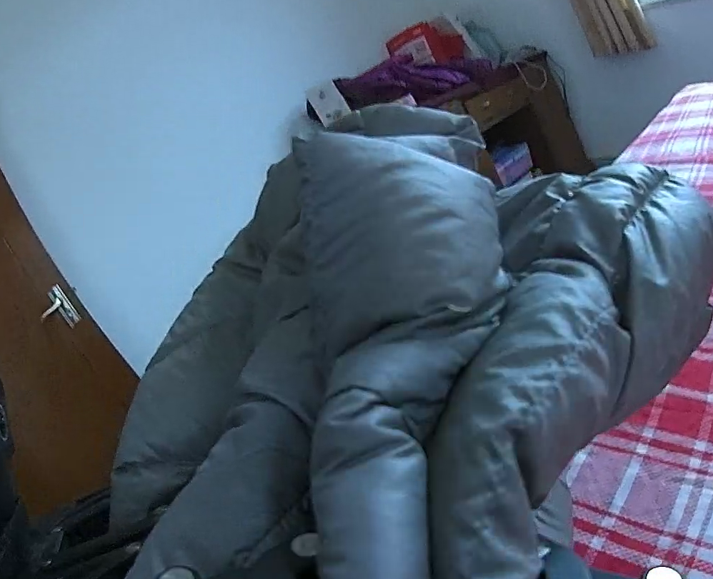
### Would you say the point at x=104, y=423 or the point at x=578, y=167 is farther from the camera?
The more distant is the point at x=578, y=167.

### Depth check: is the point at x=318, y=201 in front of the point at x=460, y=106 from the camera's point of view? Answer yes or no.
Yes

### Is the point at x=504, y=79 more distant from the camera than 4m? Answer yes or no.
No

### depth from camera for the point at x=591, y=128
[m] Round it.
2.0m, roughly.

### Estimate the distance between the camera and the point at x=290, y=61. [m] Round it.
Estimated at 1.8m.

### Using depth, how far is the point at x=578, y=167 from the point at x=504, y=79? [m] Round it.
Roughly 0.6m.

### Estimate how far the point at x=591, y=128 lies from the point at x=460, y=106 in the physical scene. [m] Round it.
It comes to 0.9m.

